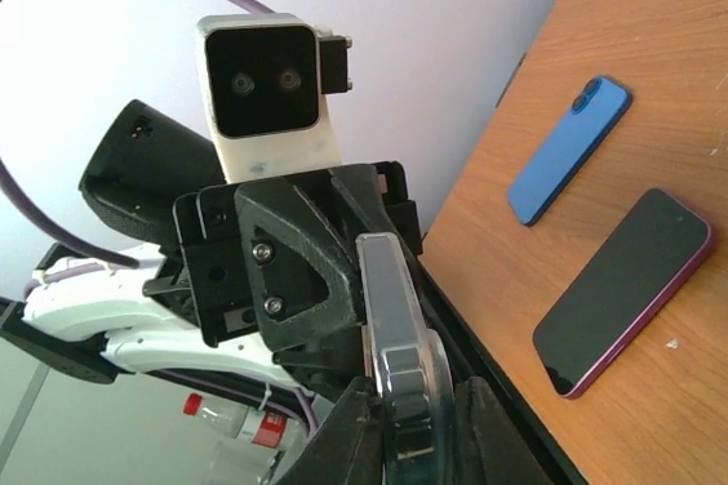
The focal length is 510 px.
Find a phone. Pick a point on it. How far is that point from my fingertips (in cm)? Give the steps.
Where the fingertips would meet: at (420, 396), depth ≈ 9.6 cm
Phone: at (658, 245), depth ≈ 31.5 cm
Forward = object depth − fingertip depth = 31.5 − 9.6 = 21.9 cm
Right of the fingertips ≈ 15.3 cm
Down from the fingertips ≈ -1.9 cm
Total distance = √(forward² + right² + down²) = √(21.9² + 15.3² + (-1.9)²) = 26.8 cm
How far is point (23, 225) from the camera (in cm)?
63.3
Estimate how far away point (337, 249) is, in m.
0.147
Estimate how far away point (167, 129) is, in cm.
25.5
